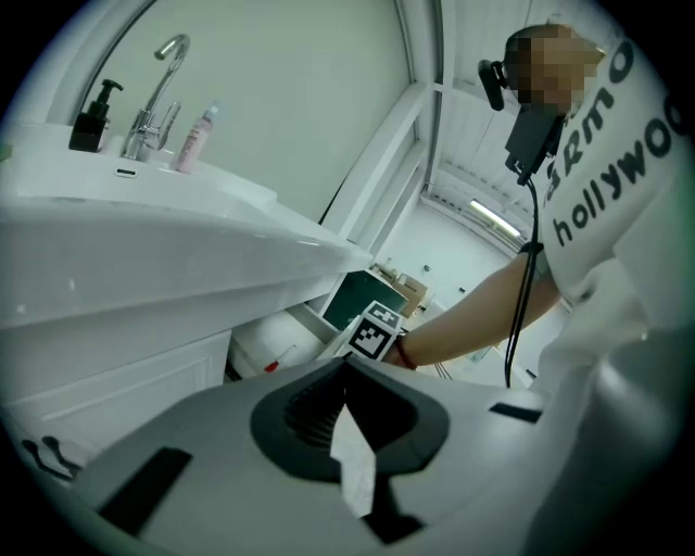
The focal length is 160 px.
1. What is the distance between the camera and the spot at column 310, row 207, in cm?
Approximately 111.8 cm.
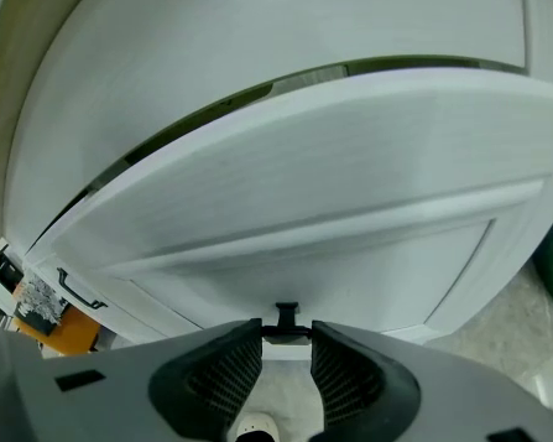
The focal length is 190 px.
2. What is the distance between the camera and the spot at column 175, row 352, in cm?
Approximately 5.7 cm.
